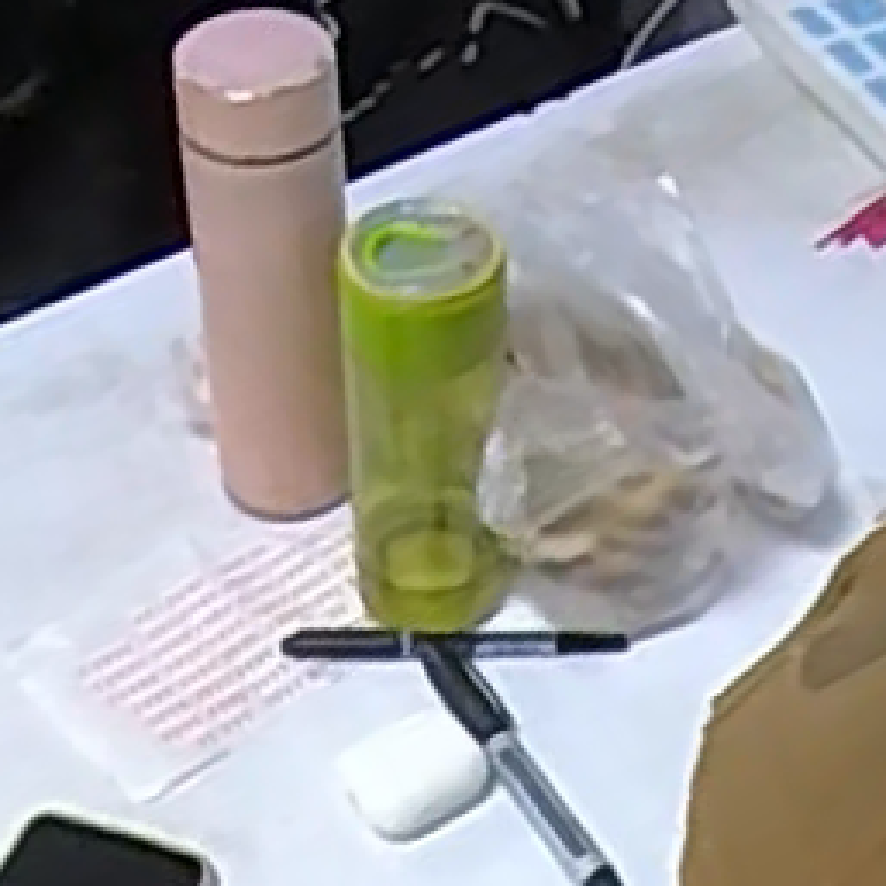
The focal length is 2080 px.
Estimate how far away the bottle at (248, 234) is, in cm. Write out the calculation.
Endpoints: (251, 10), (287, 521)
Physical size ≈ 21.7 cm
Size in pixels = √((287 - 251)² + (521 - 10)²) = 512 px
Depth = focal length · physical size / size in pixels = 2080 · 21.7 / 512 = 88.2 cm
